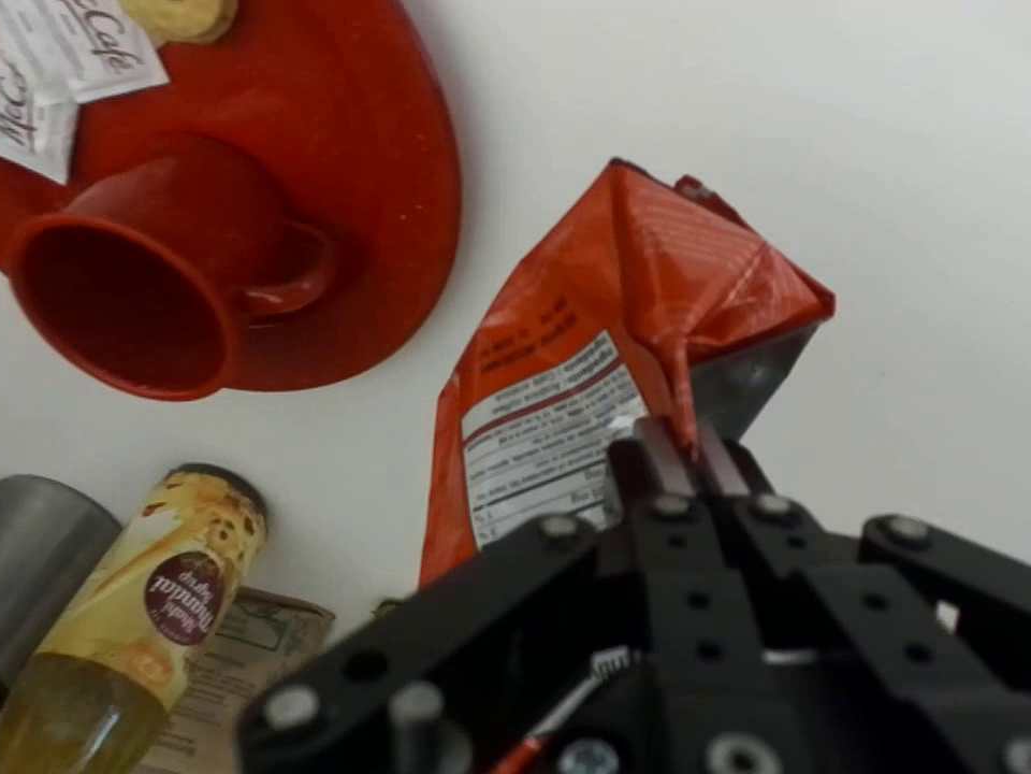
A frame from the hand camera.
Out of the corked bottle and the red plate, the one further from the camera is the corked bottle.
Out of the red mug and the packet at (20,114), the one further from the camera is the packet.
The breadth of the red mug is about 8 cm.
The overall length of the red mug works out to 12 cm.
